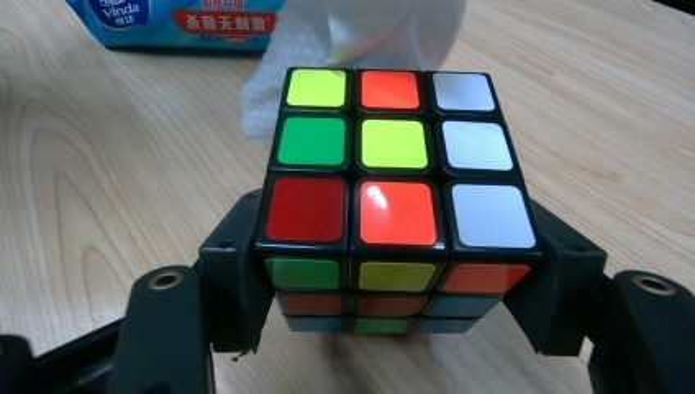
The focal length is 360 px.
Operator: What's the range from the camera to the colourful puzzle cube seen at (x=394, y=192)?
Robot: About 76 millimeters
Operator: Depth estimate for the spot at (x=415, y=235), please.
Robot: About 71 millimeters
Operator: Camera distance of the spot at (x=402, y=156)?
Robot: About 81 millimeters
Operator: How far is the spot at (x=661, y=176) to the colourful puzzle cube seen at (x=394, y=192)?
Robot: About 190 millimeters
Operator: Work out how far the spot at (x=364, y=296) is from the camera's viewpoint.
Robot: About 83 millimeters
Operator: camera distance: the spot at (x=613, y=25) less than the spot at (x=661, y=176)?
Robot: No
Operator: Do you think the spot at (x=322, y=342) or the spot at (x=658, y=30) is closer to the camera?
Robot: The spot at (x=322, y=342)
